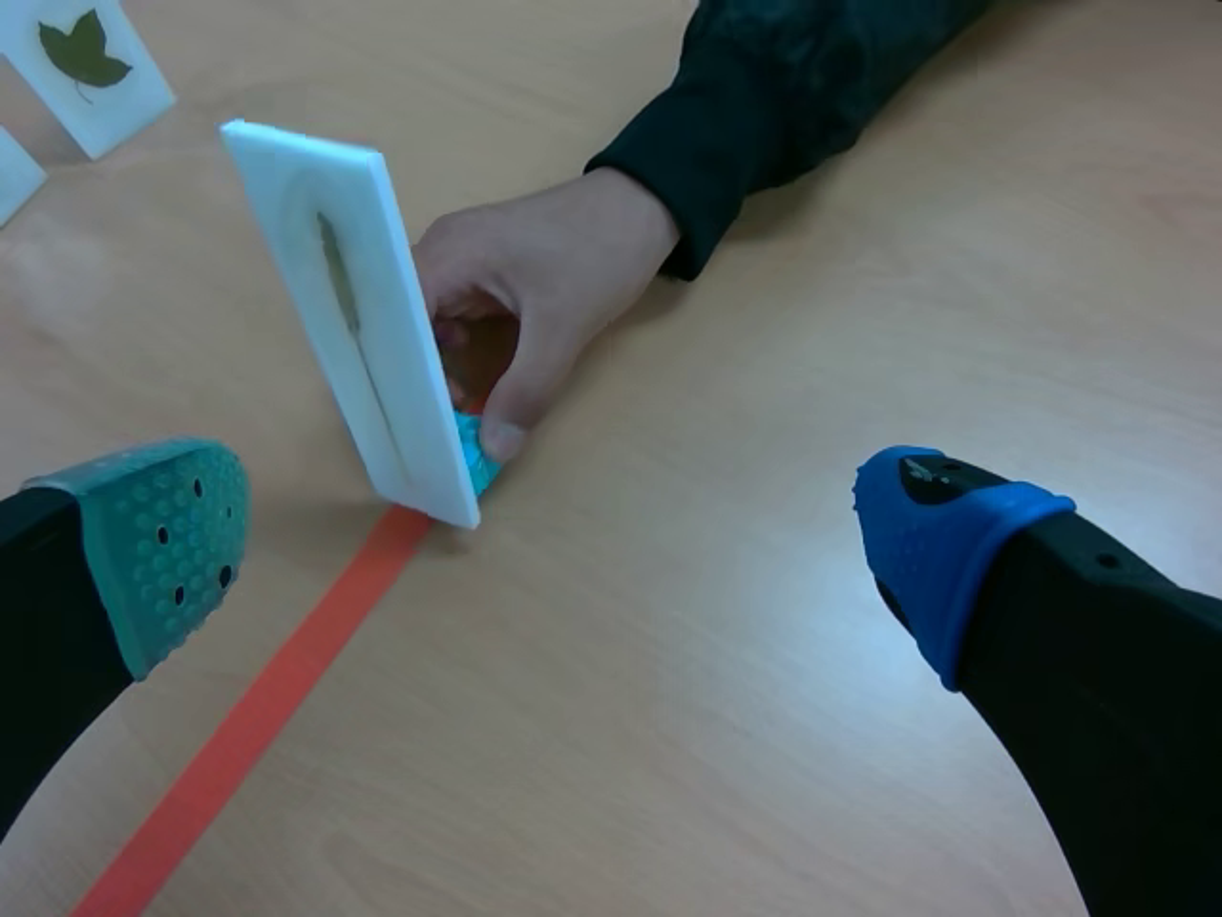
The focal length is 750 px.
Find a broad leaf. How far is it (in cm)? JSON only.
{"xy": [88, 69], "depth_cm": 38.9}
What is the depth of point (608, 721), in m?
0.269
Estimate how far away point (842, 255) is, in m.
0.367
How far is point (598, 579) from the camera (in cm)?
29.4
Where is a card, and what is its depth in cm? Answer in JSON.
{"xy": [356, 316], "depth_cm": 22.5}
